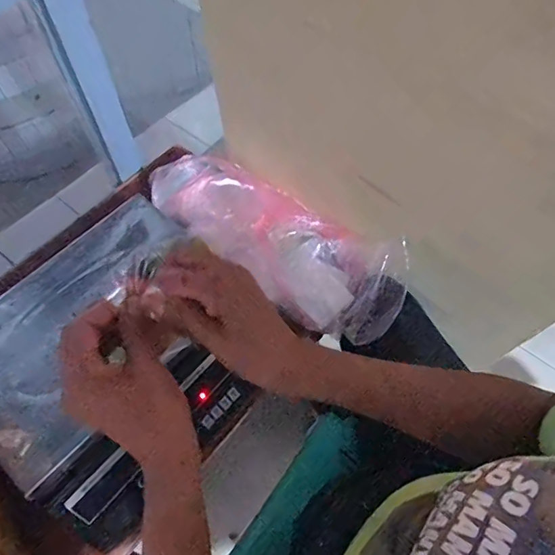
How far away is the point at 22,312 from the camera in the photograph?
1.828 feet

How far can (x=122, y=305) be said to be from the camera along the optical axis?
13.19 inches

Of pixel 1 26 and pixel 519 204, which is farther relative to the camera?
pixel 1 26

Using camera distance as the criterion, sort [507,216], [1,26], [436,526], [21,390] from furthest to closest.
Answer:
[1,26] > [21,390] > [507,216] > [436,526]

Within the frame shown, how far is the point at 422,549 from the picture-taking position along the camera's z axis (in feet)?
0.85

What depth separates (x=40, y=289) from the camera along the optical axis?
574 mm

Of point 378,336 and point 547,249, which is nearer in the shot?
point 547,249

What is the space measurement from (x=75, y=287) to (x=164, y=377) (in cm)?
32.0

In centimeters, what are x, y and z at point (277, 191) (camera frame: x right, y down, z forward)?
(0.1, -13.7, 70.7)

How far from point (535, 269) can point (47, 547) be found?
0.62 metres

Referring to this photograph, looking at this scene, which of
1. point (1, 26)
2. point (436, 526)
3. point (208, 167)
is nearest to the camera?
point (436, 526)

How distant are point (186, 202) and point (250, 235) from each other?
0.427ft

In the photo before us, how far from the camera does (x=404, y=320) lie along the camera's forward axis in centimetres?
59.7

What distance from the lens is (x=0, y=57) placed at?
114.0cm

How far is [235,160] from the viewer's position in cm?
74.3

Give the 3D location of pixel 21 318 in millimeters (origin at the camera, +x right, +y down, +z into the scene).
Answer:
(-320, 51, 554)

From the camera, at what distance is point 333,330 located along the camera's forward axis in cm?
66.4

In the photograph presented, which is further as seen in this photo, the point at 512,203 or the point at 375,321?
the point at 375,321

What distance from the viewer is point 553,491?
231 millimetres

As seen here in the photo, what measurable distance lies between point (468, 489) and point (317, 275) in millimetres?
426

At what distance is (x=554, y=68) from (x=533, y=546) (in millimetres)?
345

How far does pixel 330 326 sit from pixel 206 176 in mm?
302

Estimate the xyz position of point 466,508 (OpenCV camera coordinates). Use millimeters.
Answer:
(111, 136, 260)
